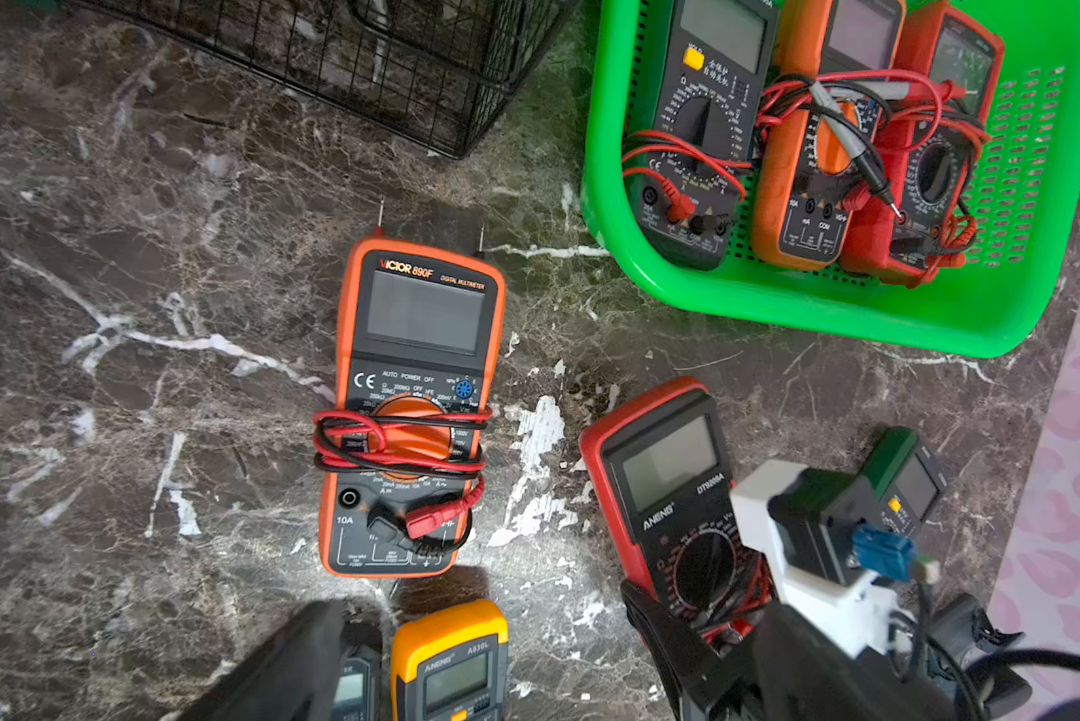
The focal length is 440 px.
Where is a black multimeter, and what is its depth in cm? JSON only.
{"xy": [700, 61], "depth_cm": 26.0}
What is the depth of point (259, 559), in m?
0.251
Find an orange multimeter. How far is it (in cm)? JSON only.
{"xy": [400, 456], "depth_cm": 21.7}
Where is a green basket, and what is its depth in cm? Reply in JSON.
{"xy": [971, 315], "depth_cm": 32.7}
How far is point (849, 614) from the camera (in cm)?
18.4
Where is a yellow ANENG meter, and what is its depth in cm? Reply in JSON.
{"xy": [447, 666], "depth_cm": 25.8}
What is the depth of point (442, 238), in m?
0.261
